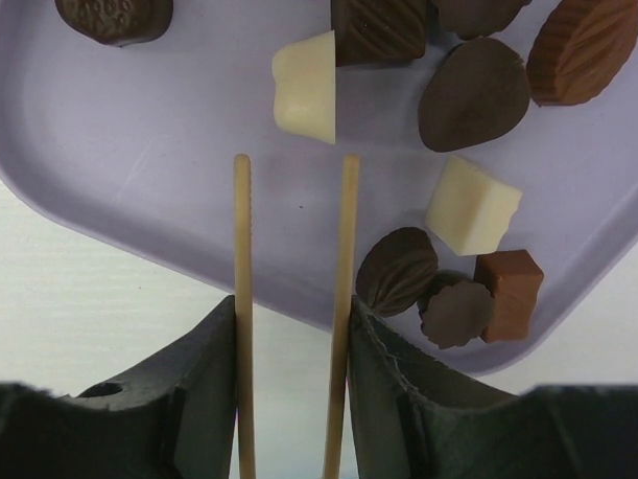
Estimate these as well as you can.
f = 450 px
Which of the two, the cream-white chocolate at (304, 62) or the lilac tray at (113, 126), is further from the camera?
Farther: the lilac tray
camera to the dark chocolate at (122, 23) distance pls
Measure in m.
I'd say 0.116 m.
